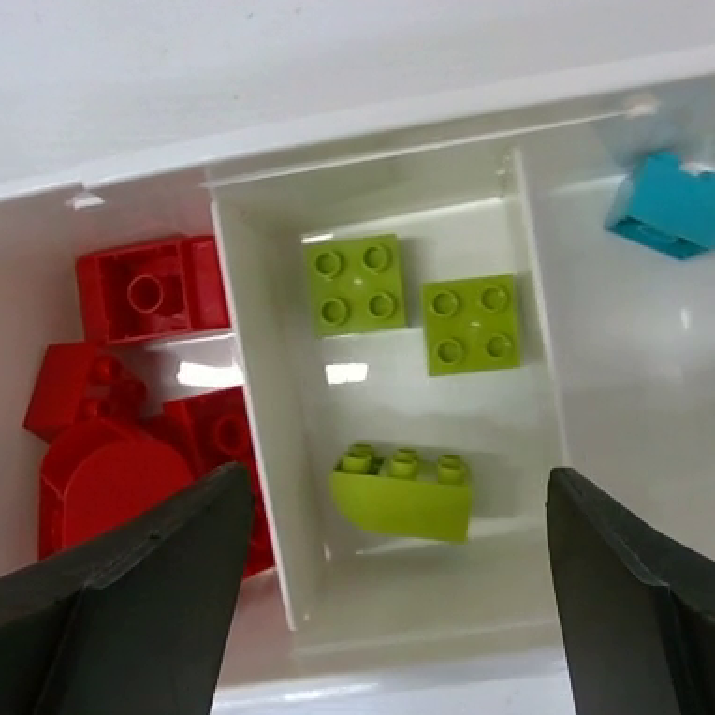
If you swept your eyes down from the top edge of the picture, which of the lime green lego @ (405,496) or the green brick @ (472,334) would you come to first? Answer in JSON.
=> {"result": "the green brick"}
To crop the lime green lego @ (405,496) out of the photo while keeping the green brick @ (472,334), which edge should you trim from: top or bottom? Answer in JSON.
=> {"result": "bottom"}
